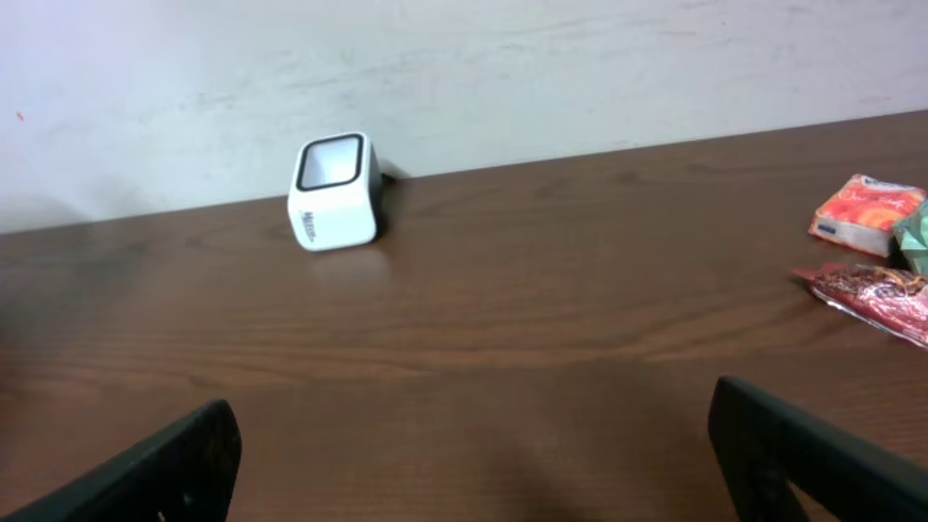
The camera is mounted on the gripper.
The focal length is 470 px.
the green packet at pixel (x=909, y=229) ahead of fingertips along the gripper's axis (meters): 0.22
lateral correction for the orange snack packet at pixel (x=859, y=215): right
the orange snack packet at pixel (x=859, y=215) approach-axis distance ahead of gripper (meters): 0.26
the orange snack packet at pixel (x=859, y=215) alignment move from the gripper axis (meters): right 0.30, down 0.04
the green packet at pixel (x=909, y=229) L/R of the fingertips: right
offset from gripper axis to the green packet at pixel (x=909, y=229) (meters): right 0.30, down 0.04
